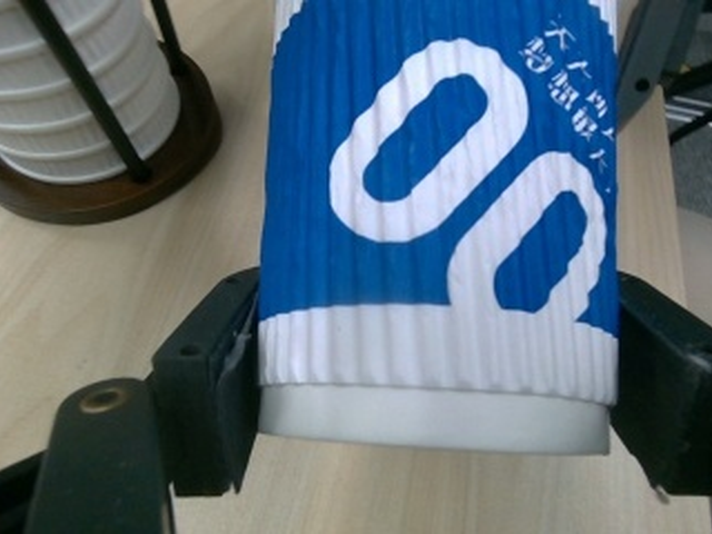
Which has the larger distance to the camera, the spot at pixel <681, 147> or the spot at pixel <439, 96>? The spot at pixel <681, 147>
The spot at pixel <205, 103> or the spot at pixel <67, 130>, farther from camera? The spot at pixel <205, 103>
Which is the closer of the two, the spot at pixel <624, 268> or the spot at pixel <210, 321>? The spot at pixel <210, 321>
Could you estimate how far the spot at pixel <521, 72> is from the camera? 60 mm
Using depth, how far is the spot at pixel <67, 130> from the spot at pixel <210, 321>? 145 mm
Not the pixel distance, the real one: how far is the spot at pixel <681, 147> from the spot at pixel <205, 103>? 1204 mm
